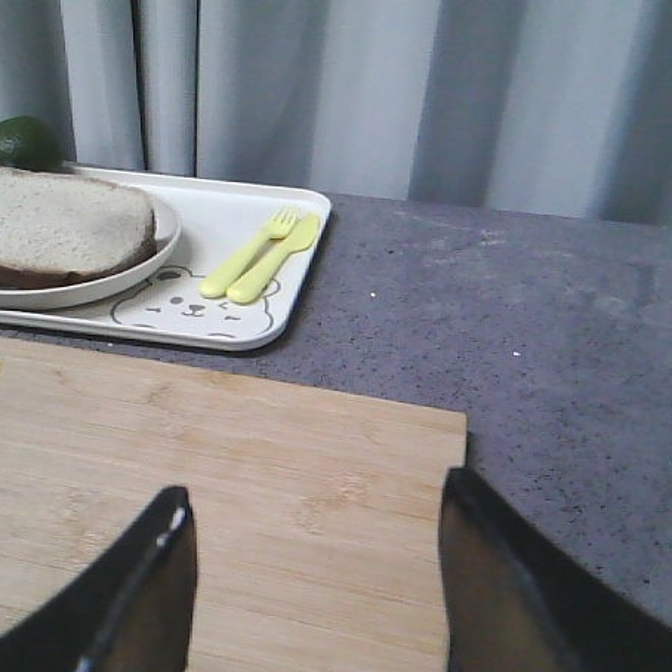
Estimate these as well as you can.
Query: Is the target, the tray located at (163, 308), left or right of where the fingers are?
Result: Left.
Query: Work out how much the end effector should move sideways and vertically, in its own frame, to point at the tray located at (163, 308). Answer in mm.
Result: 109 mm to the left and 95 mm down.
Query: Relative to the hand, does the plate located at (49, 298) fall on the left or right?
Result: Left.
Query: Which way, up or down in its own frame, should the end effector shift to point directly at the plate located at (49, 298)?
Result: Down.
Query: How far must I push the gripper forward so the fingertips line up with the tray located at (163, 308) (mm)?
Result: Approx. 392 mm.
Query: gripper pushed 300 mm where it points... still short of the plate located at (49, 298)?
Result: Yes.
